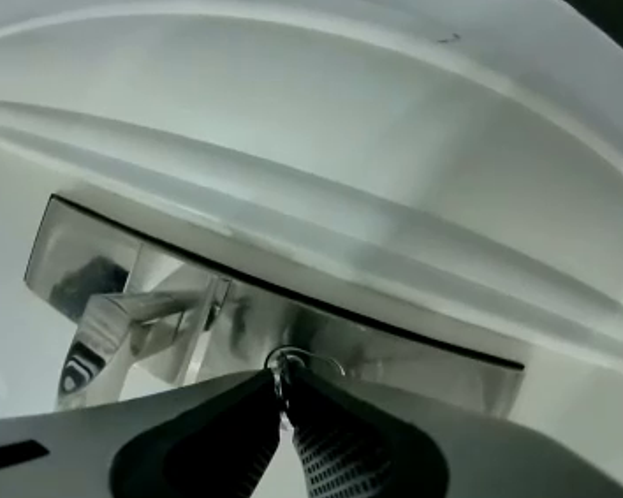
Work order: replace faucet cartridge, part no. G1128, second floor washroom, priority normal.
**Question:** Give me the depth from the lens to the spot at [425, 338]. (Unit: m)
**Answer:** 0.135 m

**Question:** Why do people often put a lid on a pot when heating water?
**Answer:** A lid traps heat and steam, so the water comes to a boil faster.

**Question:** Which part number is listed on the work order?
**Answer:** The part number listed is G1128.

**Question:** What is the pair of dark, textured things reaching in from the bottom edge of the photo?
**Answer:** They look like the two fingers of the gripper that the camera is mounted on.

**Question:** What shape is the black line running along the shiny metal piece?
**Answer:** It is a long, thin line with a gentle curve.

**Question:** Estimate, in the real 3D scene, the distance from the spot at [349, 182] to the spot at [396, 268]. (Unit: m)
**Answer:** 0.044 m

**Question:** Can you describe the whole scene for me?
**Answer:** This is a close-up view of a smooth, pale surface with curved ridges running across it. A shiny metallic fitting with a projecting part sits against it, and a dark-tipped gripper is reaching toward the fitting from below.

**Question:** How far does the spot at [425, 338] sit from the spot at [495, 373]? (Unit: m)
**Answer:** 0.052 m

